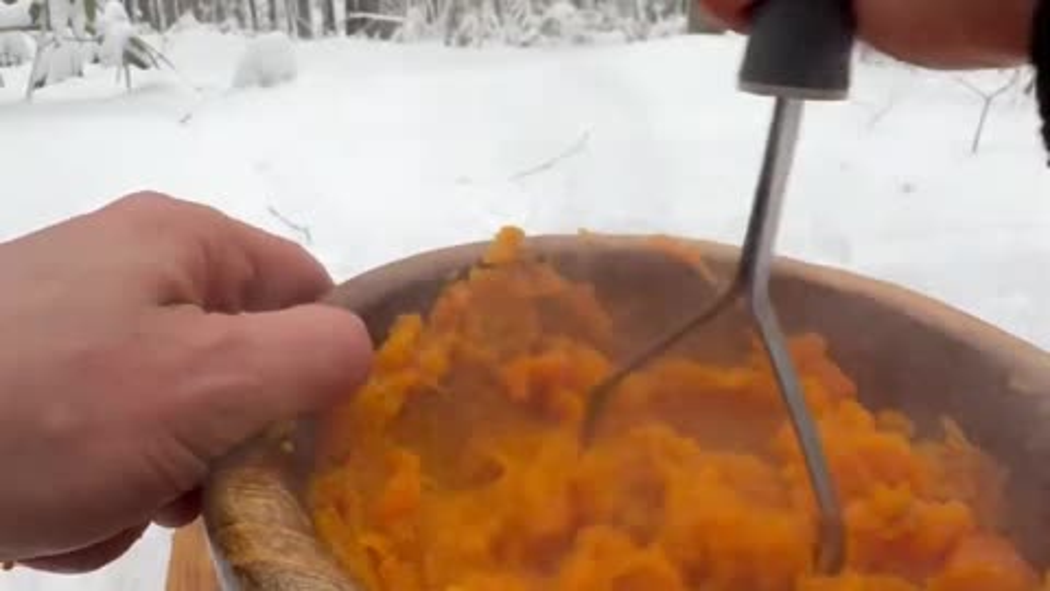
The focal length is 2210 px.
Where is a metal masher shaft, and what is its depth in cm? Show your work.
Location: (771, 327)
Endpoints: (775, 103), (827, 572)
Apparent size = √((827 − 775)² + (572 − 103)²) = 472 px
Physical size ≈ 14.0 cm
Depth = focal length × physical size ÷ apparent size = 2210 × 14.0 ÷ 472 = 65.6 cm
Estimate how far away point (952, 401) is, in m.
0.698
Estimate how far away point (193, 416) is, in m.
0.579
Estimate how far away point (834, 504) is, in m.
0.658
